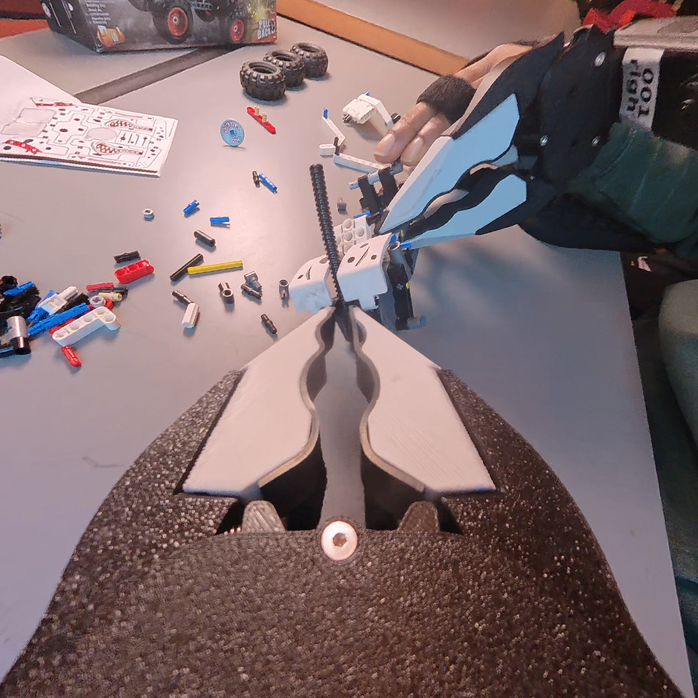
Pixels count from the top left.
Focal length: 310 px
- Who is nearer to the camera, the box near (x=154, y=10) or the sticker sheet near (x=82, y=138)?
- The sticker sheet
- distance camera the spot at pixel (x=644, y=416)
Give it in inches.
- 9.3 inches
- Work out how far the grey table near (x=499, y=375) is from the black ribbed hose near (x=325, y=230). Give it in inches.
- 6.7 inches
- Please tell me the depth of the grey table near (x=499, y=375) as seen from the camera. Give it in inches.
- 9.2 inches
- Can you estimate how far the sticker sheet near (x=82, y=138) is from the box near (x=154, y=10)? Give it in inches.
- 9.8 inches
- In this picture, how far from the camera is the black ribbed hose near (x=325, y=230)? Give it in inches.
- 5.9 inches
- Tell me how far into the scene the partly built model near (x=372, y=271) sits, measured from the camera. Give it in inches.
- 5.9 inches
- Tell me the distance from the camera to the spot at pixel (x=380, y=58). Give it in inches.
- 21.5 inches
